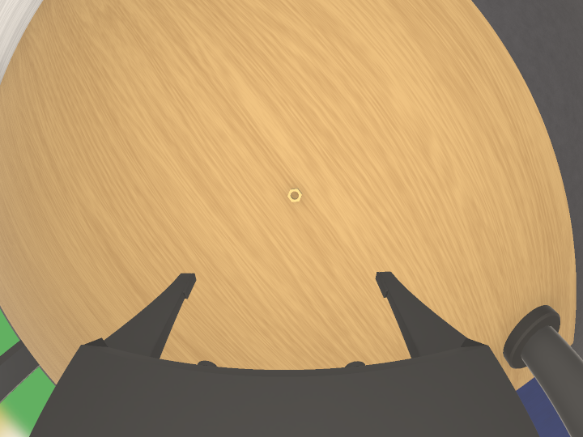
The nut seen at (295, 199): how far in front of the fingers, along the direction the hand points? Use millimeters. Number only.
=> 89
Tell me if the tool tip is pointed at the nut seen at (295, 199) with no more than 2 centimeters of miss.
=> Yes.
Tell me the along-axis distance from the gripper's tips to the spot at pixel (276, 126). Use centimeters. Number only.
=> 10
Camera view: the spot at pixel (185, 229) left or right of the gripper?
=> left
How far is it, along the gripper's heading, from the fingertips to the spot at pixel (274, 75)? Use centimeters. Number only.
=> 11
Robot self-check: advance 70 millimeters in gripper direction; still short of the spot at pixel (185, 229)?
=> Yes.
